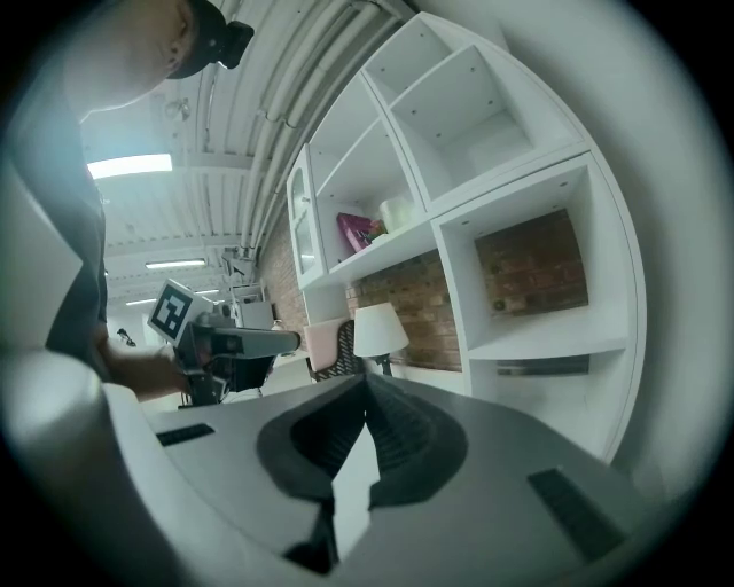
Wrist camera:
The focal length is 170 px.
The segment joining the cup at pixel 396,213 and point 440,241 has a length of 0.18 metres.
The depth of the cup at pixel 396,213 is 0.42 metres.
The distance between the lens and point 220,237 is 2.58 metres.
From point 460,386 to point 276,222 it is 2.59 metres.
By my estimate, point 460,386 is 0.49 metres from the camera.
